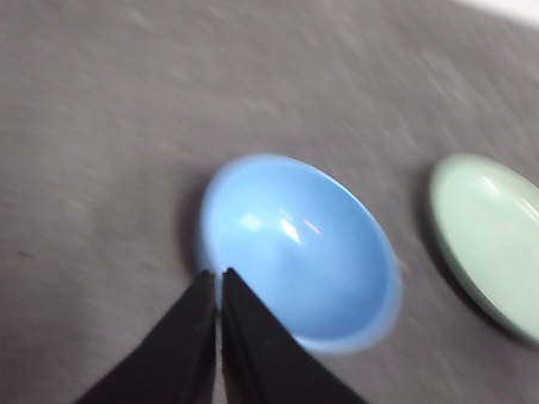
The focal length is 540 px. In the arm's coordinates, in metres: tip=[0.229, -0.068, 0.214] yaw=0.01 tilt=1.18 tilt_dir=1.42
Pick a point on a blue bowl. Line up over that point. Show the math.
Blue bowl: pixel (300, 251)
Going straight down, the gripper lands: below the picture
Offset right in the picture ≈ 0.133 m
Offset up in the picture ≈ 0.161 m
Picture right, in the arm's axes = (cos(yaw), sin(yaw)) = (cos(0.01), sin(0.01)) = (1.000, 0.010)
Picture up, in the arm's axes = (-sin(yaw), cos(yaw)) = (-0.010, 1.000)
Move = offset right * picture right + offset up * picture up = 0.133 * (1.000, 0.010) + 0.161 * (-0.010, 1.000) = (0.131, 0.162) m
New position = tip + move = (0.229, -0.068) + (0.131, 0.162) = (0.360, 0.094) m
Distance to move = sqrt(0.131^2 + 0.162^2) = 0.208 m
Lined up before moving (within 0.02 m)? 0.208 >= 0.02, so no
